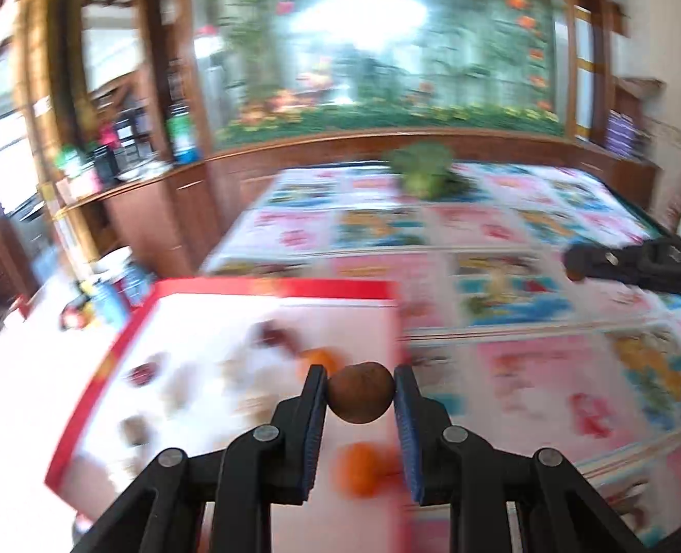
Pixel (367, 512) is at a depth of 0.145 m.
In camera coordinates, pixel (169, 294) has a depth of 0.326 m.
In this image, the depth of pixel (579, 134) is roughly 1.223 m.
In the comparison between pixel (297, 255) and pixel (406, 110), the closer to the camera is pixel (297, 255).
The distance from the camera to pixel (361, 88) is 1.221 m.
